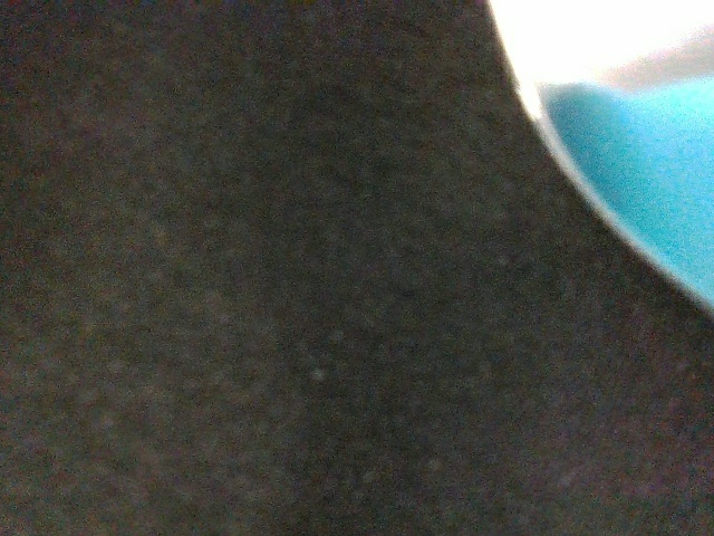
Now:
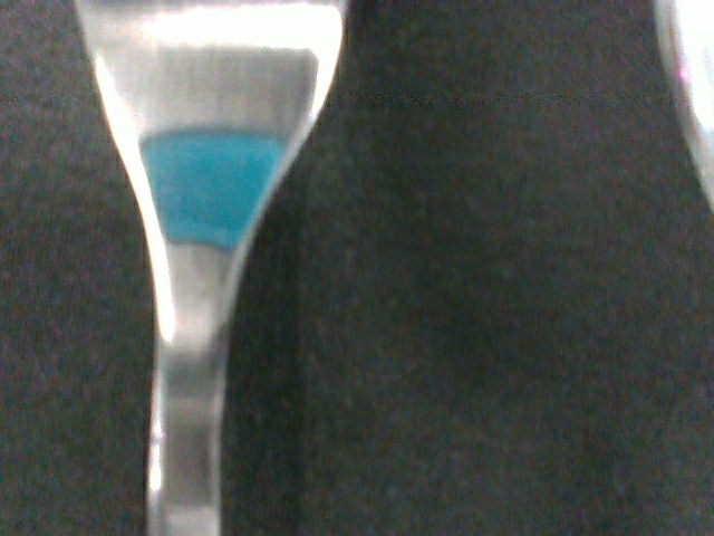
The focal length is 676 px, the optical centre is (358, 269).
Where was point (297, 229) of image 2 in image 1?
out of view
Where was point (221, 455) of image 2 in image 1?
out of view
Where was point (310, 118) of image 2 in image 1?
out of view
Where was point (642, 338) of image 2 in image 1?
out of view
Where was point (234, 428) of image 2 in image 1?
out of view
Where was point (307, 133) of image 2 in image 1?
out of view
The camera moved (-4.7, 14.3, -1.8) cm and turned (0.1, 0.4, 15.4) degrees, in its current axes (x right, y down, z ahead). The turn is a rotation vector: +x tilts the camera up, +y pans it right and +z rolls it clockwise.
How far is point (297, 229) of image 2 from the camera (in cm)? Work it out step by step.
In image 1: out of view, so can't triangulate
Estimated depth ≈ 6.9 cm
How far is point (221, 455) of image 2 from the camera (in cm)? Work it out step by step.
In image 1: out of view, so can't triangulate
Estimated depth ≈ 6.9 cm
